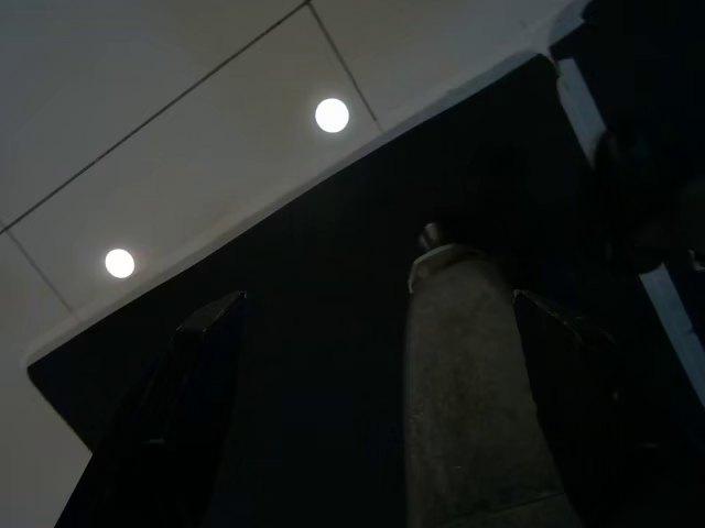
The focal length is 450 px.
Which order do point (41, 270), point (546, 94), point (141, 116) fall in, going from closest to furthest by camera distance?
point (546, 94), point (141, 116), point (41, 270)

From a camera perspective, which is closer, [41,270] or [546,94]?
[546,94]

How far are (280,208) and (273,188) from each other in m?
0.029

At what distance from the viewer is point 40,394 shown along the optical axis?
81.3 cm

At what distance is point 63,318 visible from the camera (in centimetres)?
75.8

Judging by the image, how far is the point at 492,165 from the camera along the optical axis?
1.928 ft

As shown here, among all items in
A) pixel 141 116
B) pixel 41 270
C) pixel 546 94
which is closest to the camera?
pixel 546 94

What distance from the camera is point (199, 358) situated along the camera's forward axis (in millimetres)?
76

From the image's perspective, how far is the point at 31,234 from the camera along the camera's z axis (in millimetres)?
719

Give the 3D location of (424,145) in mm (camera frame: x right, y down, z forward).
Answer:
(90, -153, 592)

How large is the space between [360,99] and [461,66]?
0.433 ft

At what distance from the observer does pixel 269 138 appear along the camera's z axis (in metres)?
0.618

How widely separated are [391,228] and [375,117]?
0.150 meters

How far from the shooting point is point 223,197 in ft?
2.134

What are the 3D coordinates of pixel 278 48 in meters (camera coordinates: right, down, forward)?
(-0.103, -0.280, 0.589)

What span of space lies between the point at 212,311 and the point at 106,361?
2.652ft

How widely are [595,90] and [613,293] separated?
0.880 feet

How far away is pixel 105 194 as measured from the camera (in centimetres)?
67.9

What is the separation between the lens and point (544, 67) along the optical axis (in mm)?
548

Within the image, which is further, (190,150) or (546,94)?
(190,150)

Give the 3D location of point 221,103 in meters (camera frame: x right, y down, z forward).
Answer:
(-0.185, -0.218, 0.617)

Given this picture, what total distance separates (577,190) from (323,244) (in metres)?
0.349
